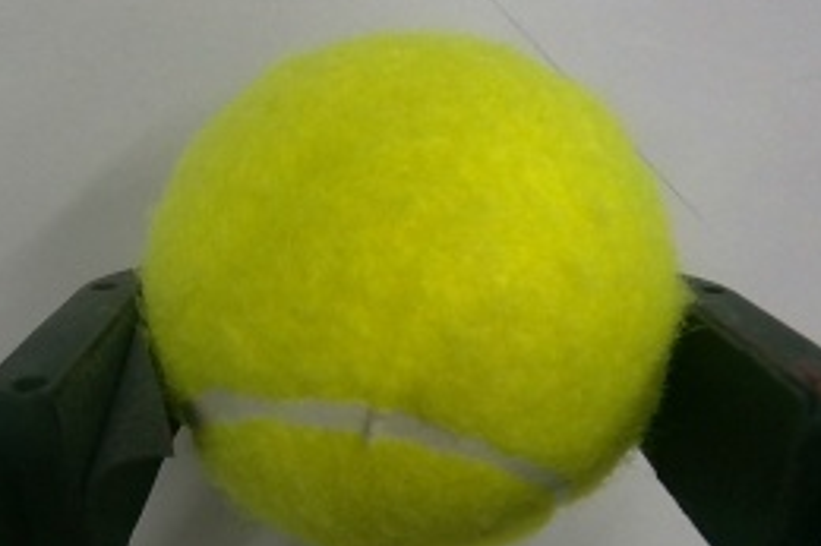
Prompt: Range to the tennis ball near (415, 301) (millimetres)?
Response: 58 mm or so.

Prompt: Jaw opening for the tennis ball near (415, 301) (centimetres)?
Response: I'd say 5.5 cm.

